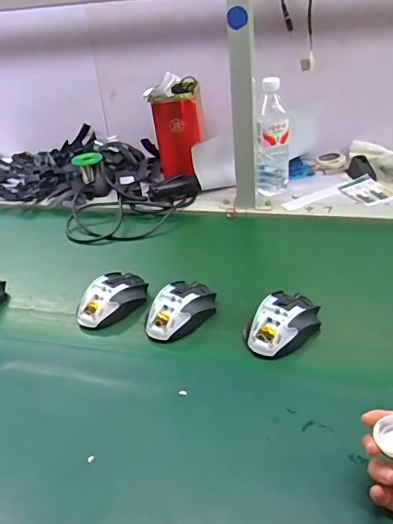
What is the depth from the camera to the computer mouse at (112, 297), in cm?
69.8
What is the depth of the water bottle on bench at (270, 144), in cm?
93.1
